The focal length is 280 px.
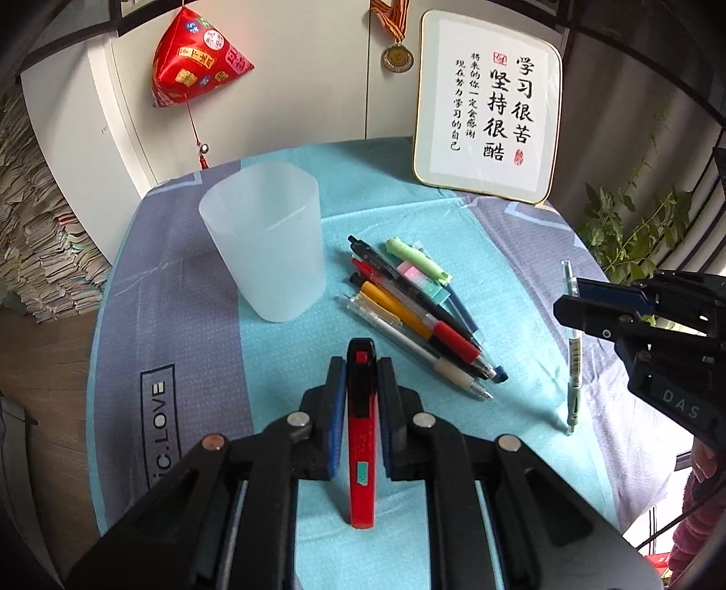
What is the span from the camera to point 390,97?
1.641 ft

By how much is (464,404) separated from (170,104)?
2.048ft

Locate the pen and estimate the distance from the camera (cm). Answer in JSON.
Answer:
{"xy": [574, 363], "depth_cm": 13.7}

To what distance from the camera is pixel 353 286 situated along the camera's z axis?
23.1cm

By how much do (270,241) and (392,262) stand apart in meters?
0.127

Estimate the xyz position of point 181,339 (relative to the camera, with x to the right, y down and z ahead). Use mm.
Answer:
(-153, 36, 194)

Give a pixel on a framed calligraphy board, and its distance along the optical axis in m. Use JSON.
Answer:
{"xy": [488, 105], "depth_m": 0.250}

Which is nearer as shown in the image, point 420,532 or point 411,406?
point 411,406

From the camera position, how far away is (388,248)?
0.817 ft

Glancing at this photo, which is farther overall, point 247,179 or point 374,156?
point 374,156

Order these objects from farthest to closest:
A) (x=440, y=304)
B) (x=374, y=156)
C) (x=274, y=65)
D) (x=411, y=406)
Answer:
(x=274, y=65) → (x=374, y=156) → (x=440, y=304) → (x=411, y=406)

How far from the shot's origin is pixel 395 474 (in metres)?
0.067

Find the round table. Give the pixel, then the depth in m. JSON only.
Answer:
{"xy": [182, 282], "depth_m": 0.225}

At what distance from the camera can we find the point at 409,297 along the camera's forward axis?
0.684ft

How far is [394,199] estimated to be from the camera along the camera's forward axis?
29.6 centimetres

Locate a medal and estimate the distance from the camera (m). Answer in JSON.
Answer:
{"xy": [398, 58], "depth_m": 0.412}

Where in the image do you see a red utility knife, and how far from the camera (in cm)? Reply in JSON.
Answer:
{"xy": [362, 436], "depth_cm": 11.6}

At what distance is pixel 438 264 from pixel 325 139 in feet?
1.571

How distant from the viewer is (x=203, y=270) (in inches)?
9.19

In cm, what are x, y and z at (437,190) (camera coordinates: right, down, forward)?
(8.7, -12.7, 31.1)

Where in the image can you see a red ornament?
(195, 59)

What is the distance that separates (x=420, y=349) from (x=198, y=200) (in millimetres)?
318

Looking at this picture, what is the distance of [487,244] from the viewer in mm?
265
